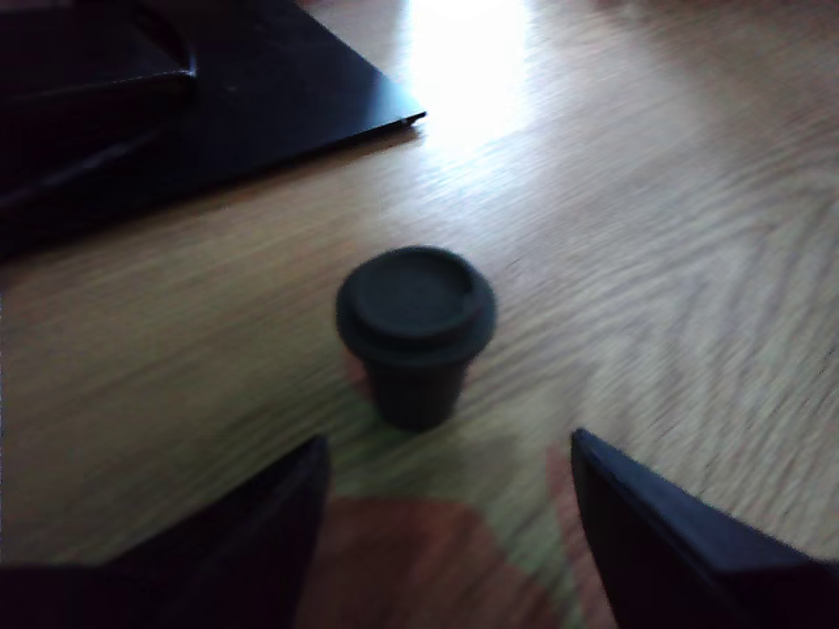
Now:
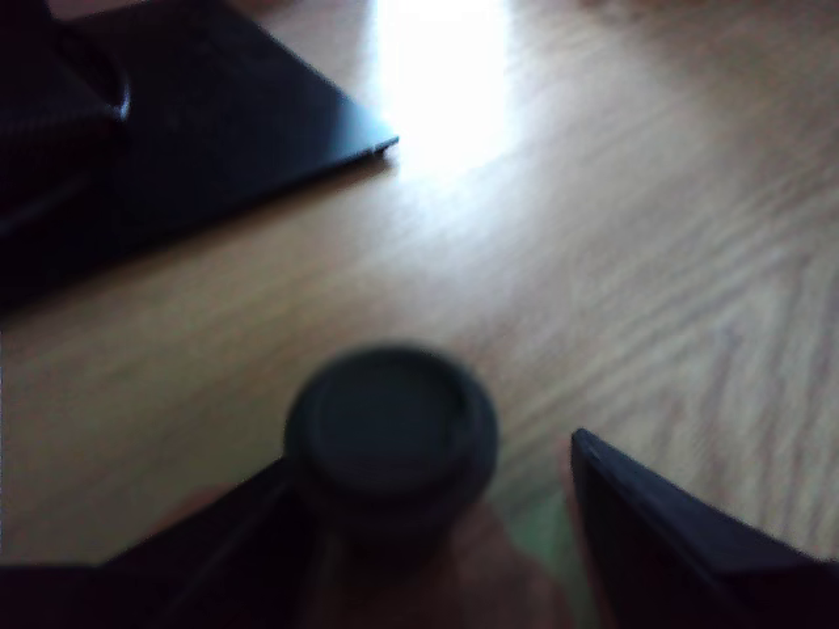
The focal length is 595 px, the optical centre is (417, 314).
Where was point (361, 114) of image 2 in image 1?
[393, 90]
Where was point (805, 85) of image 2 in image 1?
[793, 85]
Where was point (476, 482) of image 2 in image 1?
[478, 341]
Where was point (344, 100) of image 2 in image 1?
[379, 78]
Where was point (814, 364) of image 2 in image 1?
[768, 306]
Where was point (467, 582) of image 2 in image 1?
[467, 444]
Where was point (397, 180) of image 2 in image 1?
[424, 148]
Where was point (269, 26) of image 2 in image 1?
[313, 13]
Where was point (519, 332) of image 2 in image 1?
[521, 270]
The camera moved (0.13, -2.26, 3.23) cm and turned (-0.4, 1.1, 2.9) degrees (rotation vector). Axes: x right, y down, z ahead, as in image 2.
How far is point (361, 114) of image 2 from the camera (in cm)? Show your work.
In image 1: (393, 90)
Lens distortion: small
Without the rotation = (393, 90) rotated by (0.4, -1.1, -2.9) degrees = (370, 87)
Shift in y = 87 - 114 = -27 px
Pixels from centre = 87 - 314 = -227 px
Depth = (focal length * move down - pixels from centre * move ahead) / shift = (595 * (-2.26) - (-227) * 3.23) / (-27) = (-1344.7 - (-733.21)) / (-27) = -611.49 / (-27) = 22.6 cm
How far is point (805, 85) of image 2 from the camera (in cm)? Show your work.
In image 1: (793, 85)
Lens distortion: small
Without the rotation = (793, 85) rotated by (0.4, -1.1, -2.9) degrees = (766, 65)
Shift in x = 766 - 805 = -39 px
Pixels from centre = 766 - 417 = 349 px
Depth = (focal length * move right - pixels from centre * move ahead) / shift = (595 * 0.13 - 349 * 3.23) / (-39) = (77.35 - 1127.27) / (-39) = -1049.92 / (-39) = 26.9 cm
